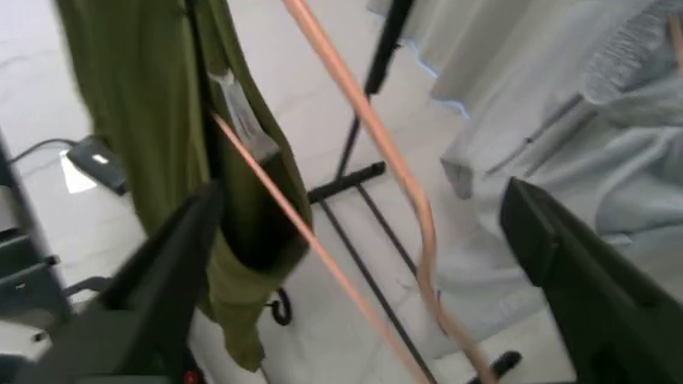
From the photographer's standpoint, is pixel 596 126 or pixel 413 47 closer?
pixel 596 126

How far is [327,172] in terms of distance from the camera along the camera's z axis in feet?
4.445

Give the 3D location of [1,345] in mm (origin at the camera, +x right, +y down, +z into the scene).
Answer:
(-279, 126, 303)

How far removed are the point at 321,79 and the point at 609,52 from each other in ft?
4.016

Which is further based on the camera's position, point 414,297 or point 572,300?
point 414,297

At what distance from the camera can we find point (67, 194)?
1097 mm

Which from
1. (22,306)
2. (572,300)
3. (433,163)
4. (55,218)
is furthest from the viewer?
(433,163)

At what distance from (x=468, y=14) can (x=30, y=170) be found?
154.1 centimetres

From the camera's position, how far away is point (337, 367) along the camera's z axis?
41.12 inches

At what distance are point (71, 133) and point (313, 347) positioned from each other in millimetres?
1002

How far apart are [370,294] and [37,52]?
1.396 meters

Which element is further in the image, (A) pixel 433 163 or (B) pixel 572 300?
(A) pixel 433 163

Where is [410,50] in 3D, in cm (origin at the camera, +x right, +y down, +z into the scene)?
(31.7, -64.4, 177.4)

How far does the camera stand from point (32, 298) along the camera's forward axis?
1.115ft

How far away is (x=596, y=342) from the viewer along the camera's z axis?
10.1cm

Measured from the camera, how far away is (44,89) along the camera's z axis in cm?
124.3

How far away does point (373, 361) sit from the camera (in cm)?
107.3

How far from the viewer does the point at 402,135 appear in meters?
1.498

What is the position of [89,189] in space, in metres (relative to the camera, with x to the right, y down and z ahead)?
(-0.749, -0.007, 1.121)

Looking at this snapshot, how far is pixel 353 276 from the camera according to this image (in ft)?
3.836

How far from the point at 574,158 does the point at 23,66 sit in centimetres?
161.4

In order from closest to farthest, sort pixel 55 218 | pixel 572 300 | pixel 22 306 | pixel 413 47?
pixel 572 300, pixel 22 306, pixel 55 218, pixel 413 47

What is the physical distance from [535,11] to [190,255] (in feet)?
4.581
